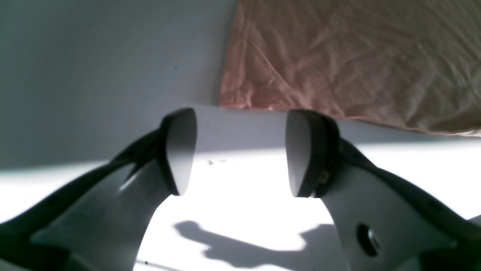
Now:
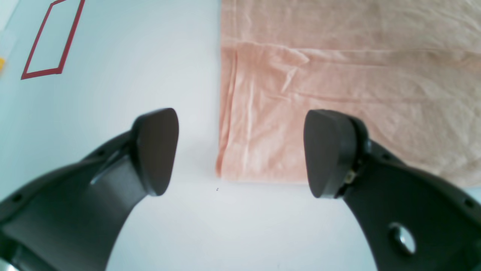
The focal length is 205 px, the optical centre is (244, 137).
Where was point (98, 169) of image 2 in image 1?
on the gripper
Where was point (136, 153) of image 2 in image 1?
on the gripper
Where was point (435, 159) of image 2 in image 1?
[334, 85]
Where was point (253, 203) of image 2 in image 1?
[202, 82]
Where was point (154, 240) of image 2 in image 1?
[111, 88]
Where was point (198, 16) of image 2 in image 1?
out of view
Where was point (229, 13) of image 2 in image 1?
out of view
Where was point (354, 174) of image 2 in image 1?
on the gripper
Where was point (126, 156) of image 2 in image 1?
on the gripper
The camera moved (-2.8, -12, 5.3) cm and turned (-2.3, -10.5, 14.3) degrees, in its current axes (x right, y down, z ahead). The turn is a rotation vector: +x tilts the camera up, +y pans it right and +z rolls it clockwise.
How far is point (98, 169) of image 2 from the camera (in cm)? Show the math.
Same point in image 1: it moves with the camera, so can't triangulate
Depth ≈ 6.4 cm
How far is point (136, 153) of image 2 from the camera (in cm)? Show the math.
Same point in image 1: it moves with the camera, so can't triangulate
Depth ≈ 7.6 cm
